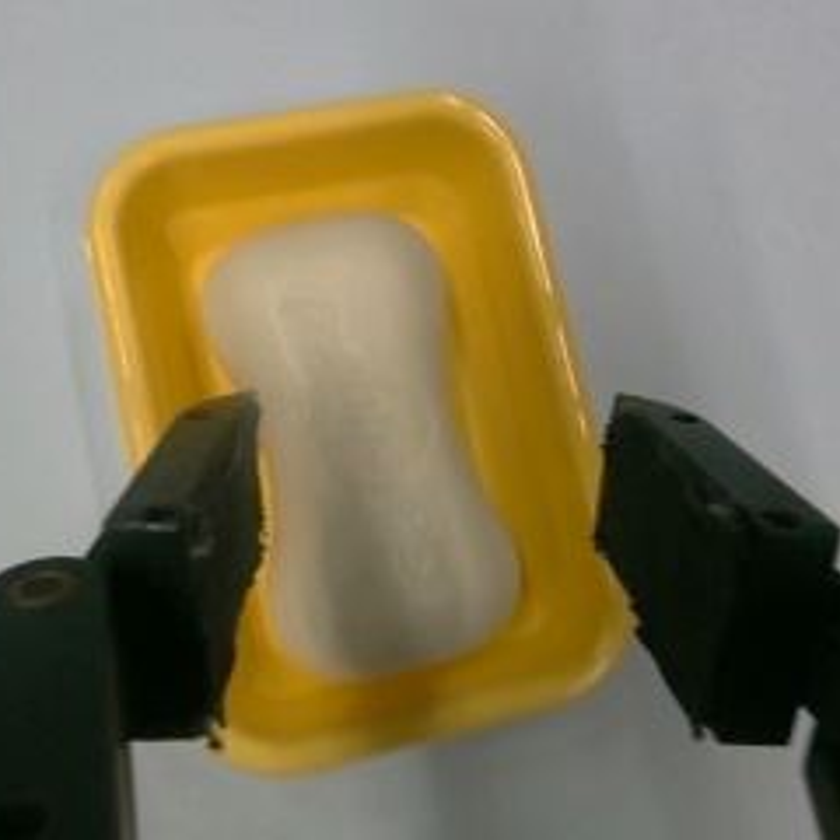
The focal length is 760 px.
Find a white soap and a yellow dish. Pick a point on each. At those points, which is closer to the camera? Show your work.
White soap: pixel (397, 572), depth ≈ 14.1 cm
Yellow dish: pixel (411, 155), depth ≈ 16.6 cm
Comparison: 14.1 < 16.6
Closer: white soap
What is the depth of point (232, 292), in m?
0.148
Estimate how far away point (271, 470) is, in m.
0.148
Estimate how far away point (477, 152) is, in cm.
16.1
